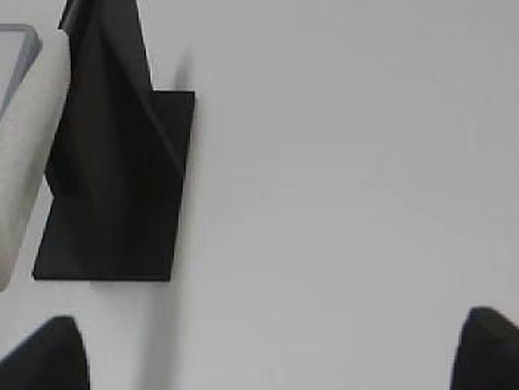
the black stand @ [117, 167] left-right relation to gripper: Left.
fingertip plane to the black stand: 28.0 cm.
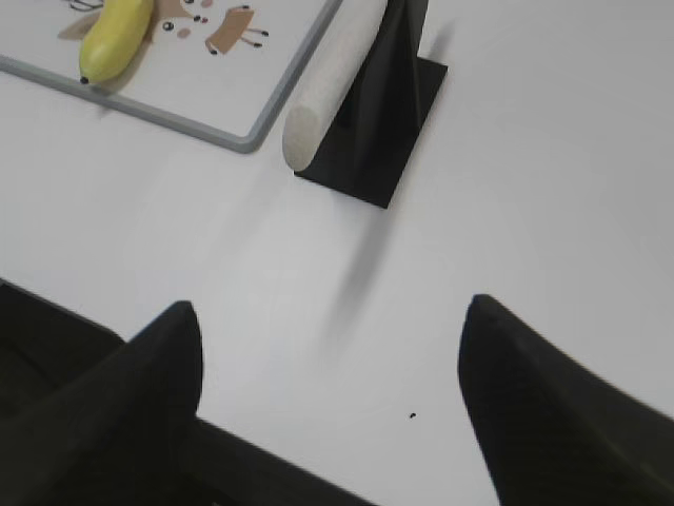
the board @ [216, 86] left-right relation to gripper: Left.
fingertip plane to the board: 34.6 cm.
